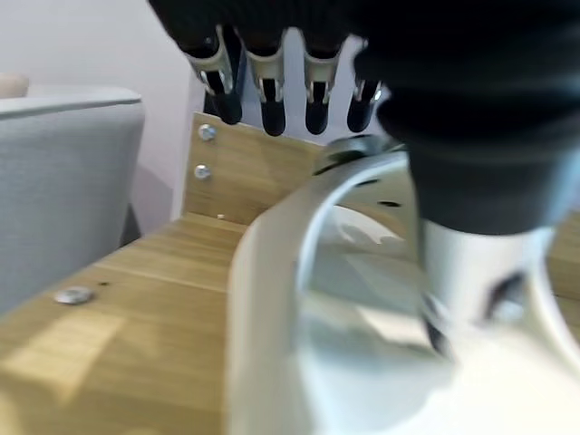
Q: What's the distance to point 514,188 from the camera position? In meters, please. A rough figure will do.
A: It's about 0.06 m away.
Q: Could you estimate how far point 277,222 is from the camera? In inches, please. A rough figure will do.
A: Depth: 6 in.
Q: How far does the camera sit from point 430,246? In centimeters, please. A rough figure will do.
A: Depth: 9 cm.
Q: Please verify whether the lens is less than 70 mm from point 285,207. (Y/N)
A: N
